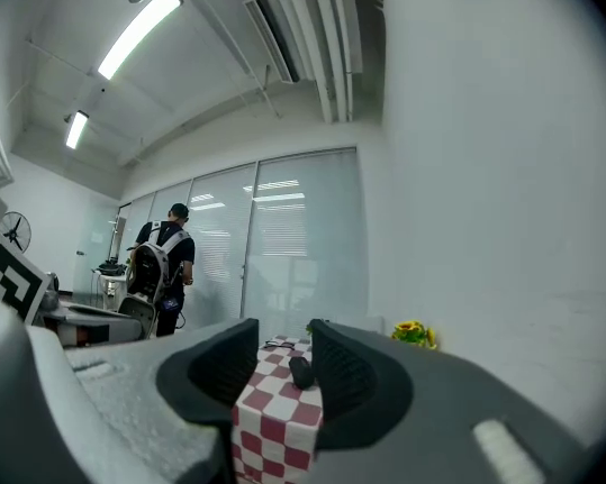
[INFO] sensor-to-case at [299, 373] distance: 1.5 ft
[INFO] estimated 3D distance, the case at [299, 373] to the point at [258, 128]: 8.0 ft
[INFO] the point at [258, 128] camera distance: 6.3 ft
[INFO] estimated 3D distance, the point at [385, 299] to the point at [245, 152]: 6.9 ft
